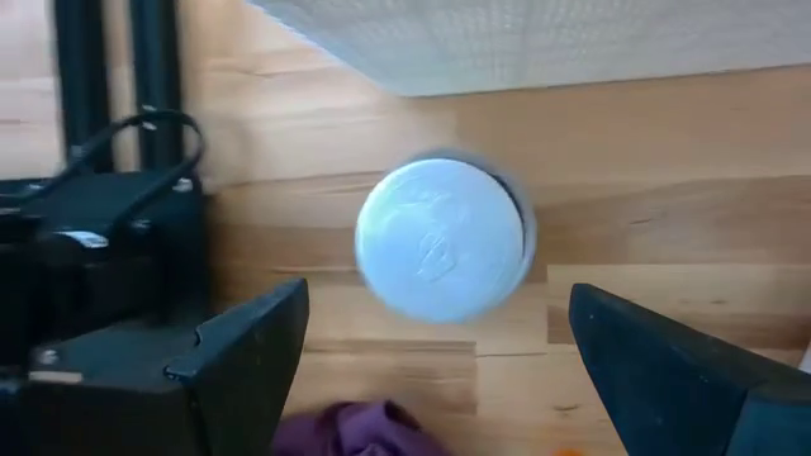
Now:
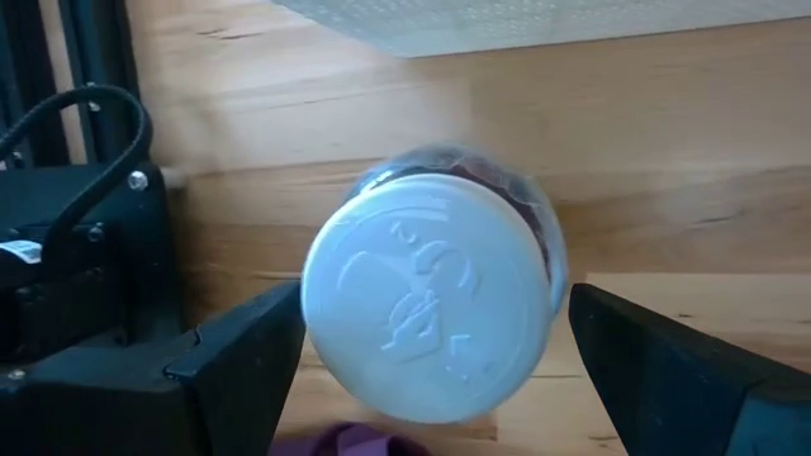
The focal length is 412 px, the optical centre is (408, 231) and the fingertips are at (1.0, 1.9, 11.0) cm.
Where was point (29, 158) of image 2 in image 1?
[92, 167]
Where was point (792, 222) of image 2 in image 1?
[711, 221]
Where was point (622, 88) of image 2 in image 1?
[574, 122]
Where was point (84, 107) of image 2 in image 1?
[143, 126]
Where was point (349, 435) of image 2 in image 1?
[348, 411]
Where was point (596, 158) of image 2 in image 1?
[553, 174]
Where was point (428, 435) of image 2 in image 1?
[418, 410]
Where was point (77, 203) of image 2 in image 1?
[137, 202]
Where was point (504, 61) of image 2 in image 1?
[483, 102]
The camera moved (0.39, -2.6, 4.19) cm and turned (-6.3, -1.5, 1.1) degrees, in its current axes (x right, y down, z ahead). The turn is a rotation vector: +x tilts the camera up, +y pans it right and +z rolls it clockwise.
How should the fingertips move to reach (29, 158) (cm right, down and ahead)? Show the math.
Match in image 1: (92, 167)
Lens distortion: small
Without the rotation = (92, 167) rotated by (6.3, 1.5, -1.1) degrees = (100, 127)
Shift in x = 100 - 29 = 71 px
Pixels from centre = 100 - 408 = -308 px
Depth = (focal length * move right - pixels from centre * move ahead) / shift = (412 * 0.39 - (-308) * 4.19) / 71 = (160.68 - (-1290.52)) / 71 = 1451.2 / 71 = 20.4 cm
Right of the camera ≈ -19.0 cm
Down from the camera ≈ -3.7 cm
From the fingertips = (right, down, depth) - fingertips = (-19.0, -3.7, 20.4) - (1.0, 1.9, 11.0) = (-20.0, -5.6, 9.4) cm
Between the fingers? no
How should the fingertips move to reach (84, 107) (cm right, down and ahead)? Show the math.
Match in image 1: (143, 126)
Lens distortion: small
Without the rotation = (143, 126) rotated by (6.3, 1.5, -1.1) degrees = (147, 84)
Shift in x = 147 - 84 = 63 px
Pixels from centre = 147 - 408 = -261 px
Depth = (focal length * move right - pixels from centre * move ahead) / shift = (412 * 0.39 - (-261) * 4.19) / 63 = (160.68 - (-1093.59)) / 63 = 1254.27 / 63 = 19.9 cm
Right of the camera ≈ -15.9 cm
Down from the camera ≈ -6.1 cm
From the fingertips = (right, down, depth) - fingertips = (-15.9, -6.1, 19.9) - (1.0, 1.9, 11.0) = (-16.9, -8.0, 8.9) cm
Between the fingers? no
